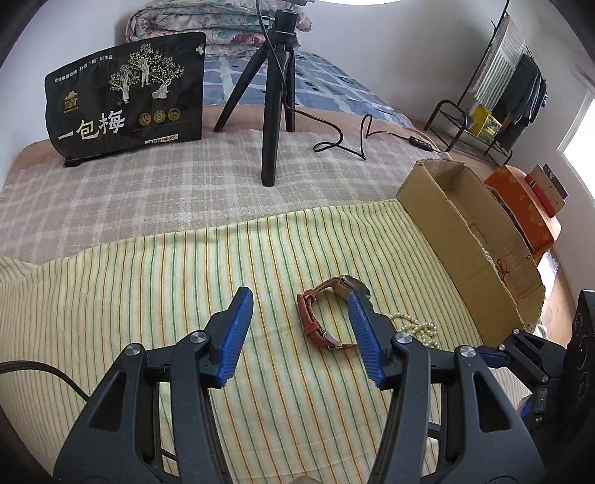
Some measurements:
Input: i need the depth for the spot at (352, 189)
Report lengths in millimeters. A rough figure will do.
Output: 274 millimetres
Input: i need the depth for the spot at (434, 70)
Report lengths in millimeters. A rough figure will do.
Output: 1286 millimetres
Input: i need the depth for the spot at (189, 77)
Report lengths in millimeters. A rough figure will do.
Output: 200 millimetres
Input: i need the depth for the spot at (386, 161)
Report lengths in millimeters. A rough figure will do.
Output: 345 millimetres
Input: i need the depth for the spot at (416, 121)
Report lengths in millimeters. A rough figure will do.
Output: 1684 millimetres
